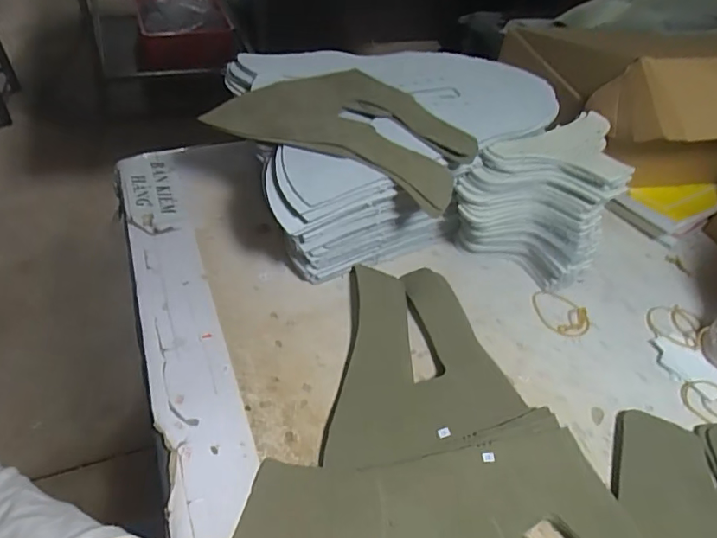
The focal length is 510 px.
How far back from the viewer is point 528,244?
0.457 m

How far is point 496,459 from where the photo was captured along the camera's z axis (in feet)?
1.091

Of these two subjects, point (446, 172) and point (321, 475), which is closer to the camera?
point (321, 475)

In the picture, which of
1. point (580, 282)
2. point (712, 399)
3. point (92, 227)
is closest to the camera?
point (712, 399)

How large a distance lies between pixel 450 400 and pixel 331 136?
0.207 metres

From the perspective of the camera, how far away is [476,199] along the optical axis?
1.381 feet

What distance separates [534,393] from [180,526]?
25.9 centimetres

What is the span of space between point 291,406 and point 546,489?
0.558ft

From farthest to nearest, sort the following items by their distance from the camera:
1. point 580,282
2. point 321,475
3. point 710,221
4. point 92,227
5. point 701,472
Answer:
point 92,227, point 710,221, point 580,282, point 701,472, point 321,475

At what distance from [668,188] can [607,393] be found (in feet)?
0.857

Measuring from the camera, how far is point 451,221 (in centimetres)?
47.1

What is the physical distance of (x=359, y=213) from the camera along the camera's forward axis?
383mm

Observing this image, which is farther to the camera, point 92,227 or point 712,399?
point 92,227

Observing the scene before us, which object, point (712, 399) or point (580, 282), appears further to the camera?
point (580, 282)

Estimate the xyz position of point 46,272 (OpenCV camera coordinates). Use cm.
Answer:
(-103.6, 1.3, 164.5)

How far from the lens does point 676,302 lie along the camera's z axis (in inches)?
18.79

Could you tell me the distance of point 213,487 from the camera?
0.308m

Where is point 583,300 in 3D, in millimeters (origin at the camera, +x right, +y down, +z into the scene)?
(196, 28, 462)

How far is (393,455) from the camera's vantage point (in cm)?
32.7

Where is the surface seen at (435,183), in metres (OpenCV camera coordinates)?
(0.056, -0.062, 0.379)

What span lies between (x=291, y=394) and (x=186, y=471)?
0.084 metres

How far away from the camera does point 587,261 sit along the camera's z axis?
44.1 cm

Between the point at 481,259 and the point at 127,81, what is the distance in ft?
7.851
